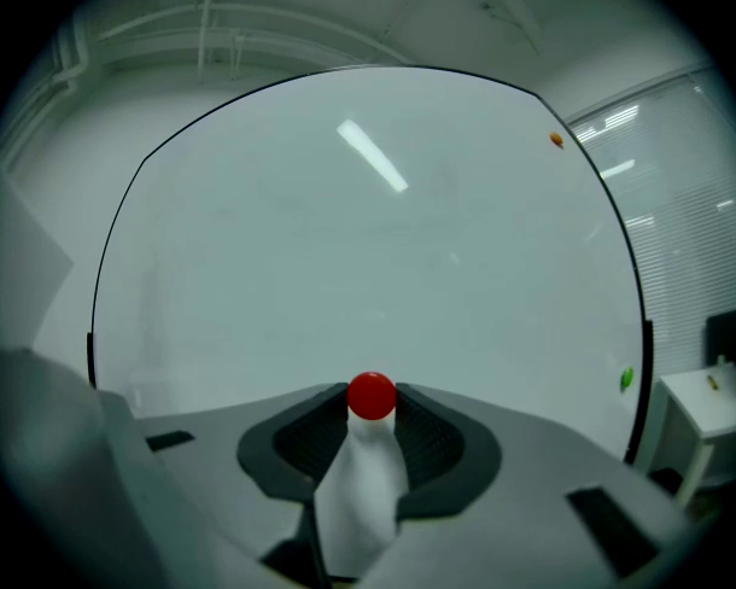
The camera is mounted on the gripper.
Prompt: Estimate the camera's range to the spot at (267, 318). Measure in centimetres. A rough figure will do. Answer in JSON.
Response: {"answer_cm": 15}

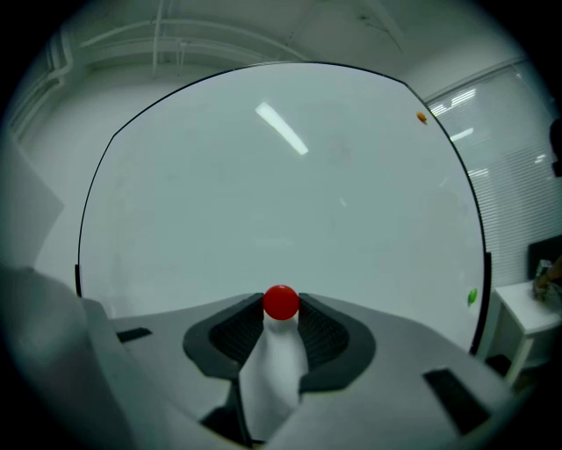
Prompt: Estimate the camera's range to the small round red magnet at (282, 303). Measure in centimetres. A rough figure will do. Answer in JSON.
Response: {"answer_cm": 10}

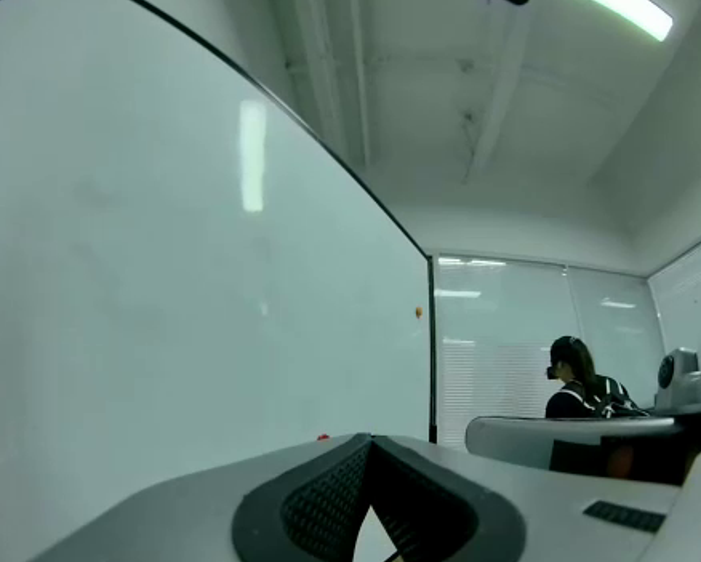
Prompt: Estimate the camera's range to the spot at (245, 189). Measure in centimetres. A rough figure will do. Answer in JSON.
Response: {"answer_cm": 32}

